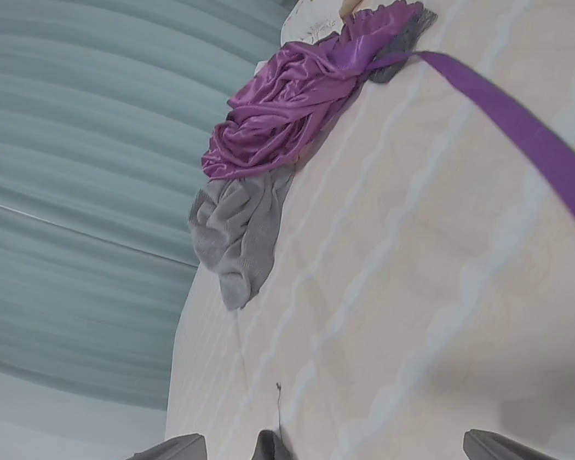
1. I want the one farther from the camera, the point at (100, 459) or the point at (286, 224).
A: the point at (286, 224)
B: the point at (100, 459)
B
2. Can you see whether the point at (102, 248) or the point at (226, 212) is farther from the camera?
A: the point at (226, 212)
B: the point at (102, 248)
B
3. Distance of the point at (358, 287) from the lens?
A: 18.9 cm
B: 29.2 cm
A
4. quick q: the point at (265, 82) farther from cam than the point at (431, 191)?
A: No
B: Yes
B
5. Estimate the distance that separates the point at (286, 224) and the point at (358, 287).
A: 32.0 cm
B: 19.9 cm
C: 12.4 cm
B
